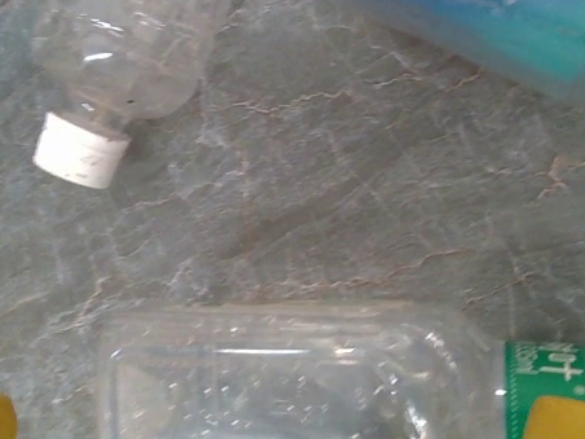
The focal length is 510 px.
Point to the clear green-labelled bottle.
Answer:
(277, 409)

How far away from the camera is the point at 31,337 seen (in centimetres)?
24.0

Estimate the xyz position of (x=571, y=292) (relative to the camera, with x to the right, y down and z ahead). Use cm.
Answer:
(8.2, 2.1, 15.1)

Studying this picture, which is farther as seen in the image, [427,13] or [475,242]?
[475,242]

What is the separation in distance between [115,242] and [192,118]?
66mm

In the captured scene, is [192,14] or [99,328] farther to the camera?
[99,328]

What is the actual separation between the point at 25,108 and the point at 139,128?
79 mm

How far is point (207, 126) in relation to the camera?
0.686 ft

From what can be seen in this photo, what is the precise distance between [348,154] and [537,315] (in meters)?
0.080

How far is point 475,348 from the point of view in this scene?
0.490 feet

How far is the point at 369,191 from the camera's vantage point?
17.9cm

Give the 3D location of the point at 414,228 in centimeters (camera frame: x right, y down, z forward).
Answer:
(4.1, 0.3, 17.1)

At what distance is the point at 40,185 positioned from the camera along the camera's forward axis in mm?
247

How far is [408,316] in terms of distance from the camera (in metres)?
0.162

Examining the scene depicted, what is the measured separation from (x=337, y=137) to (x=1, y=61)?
201 millimetres

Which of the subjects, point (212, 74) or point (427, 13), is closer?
point (427, 13)

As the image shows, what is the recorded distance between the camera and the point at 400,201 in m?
0.174

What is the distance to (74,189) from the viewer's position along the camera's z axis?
0.779 feet
